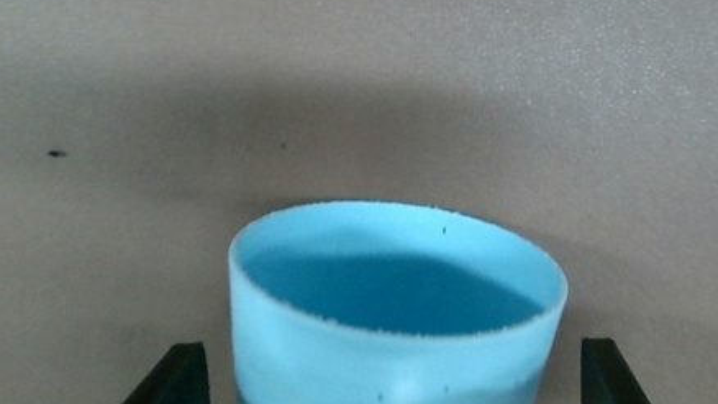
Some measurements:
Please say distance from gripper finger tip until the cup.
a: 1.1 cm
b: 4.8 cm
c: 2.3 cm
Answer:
b
